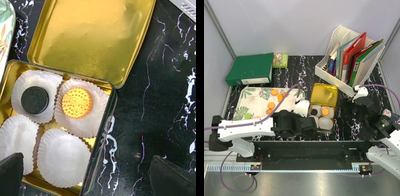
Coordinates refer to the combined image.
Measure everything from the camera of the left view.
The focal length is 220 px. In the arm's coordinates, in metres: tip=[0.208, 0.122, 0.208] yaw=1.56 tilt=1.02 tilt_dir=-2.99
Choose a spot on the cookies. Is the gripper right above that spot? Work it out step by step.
Cookies: pixel (76, 102)
Going straight down, the gripper lands at: (120, 159)
Gap right in the picture ≈ -0.062 m
Gap up in the picture ≈ 0.086 m
Picture right, in the arm's axes = (cos(yaw), sin(yaw)) = (cos(1.56), sin(1.56)) = (0.011, 1.000)
Picture up, in the arm's axes = (-sin(yaw), cos(yaw)) = (-1.000, 0.011)
Move = gap right · picture right + gap up · picture up = -0.062 · (0.011, 1.000) + 0.086 · (-1.000, 0.011) = (-0.087, -0.061) m
Goal = tip + move = (0.208, 0.122) + (-0.087, -0.061) = (0.121, 0.061) m
Distance to move = √((-0.087)² + (-0.061)²) = 0.106 m
Lined up (within 0.02 m)? 0.106 ≥ 0.02, so no
